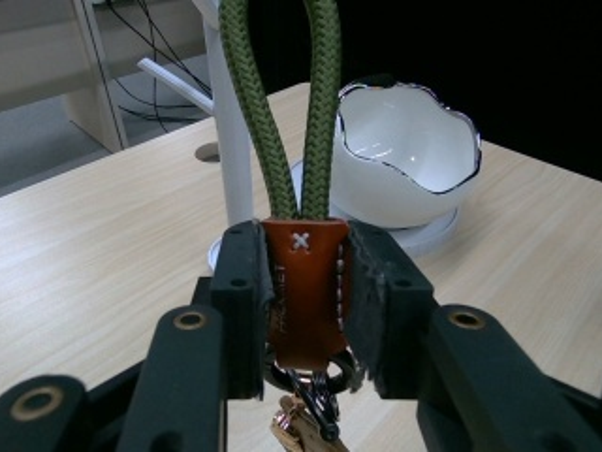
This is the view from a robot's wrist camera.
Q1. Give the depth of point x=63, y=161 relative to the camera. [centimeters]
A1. ~159.5 centimeters

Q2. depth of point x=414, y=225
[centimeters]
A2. ~32.9 centimeters

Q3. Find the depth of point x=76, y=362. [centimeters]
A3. ~26.1 centimeters

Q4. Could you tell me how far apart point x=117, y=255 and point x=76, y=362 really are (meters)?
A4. ~0.103 meters

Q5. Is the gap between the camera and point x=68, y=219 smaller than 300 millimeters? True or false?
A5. false

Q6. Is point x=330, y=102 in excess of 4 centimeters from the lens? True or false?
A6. true

